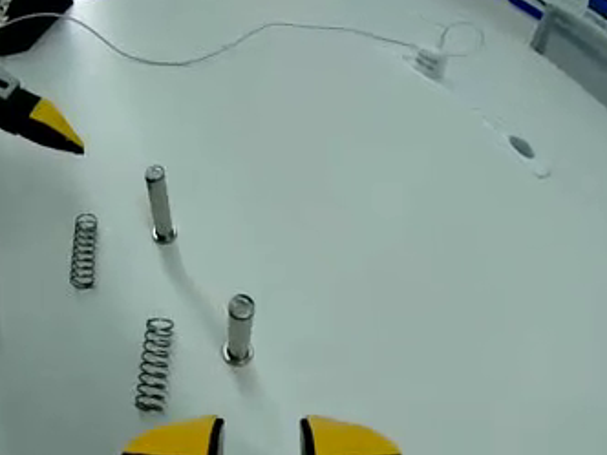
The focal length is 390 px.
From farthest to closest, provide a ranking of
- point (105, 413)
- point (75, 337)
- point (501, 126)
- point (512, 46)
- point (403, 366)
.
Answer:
point (512, 46) > point (501, 126) > point (403, 366) > point (75, 337) > point (105, 413)

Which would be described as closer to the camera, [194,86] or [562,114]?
[194,86]

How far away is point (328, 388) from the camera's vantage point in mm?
204

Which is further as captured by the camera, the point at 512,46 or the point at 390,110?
the point at 512,46

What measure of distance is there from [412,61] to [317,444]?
0.546 m

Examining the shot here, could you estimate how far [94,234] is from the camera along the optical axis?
0.780 ft

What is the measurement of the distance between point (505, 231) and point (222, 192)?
24.9 centimetres

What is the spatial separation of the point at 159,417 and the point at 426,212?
249mm

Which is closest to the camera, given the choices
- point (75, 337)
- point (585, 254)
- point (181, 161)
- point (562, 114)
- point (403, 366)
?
point (75, 337)

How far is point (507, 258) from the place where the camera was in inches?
11.65

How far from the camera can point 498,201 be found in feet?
1.121

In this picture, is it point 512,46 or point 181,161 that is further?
point 512,46

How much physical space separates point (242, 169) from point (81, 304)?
0.531 ft

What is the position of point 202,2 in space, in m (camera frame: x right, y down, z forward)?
(-0.161, -0.381, 0.555)

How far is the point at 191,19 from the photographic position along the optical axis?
49.7 cm

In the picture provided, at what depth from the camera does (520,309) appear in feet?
0.867

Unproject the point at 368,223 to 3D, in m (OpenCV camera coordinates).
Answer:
(0.049, -0.003, 0.290)

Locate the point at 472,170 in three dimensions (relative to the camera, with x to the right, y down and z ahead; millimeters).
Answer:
(173, -58, 365)

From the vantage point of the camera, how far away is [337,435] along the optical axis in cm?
9.2

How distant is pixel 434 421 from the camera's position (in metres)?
0.200

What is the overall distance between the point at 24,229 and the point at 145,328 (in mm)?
127

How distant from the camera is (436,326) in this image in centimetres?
24.3

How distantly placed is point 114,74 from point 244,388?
14.34 inches
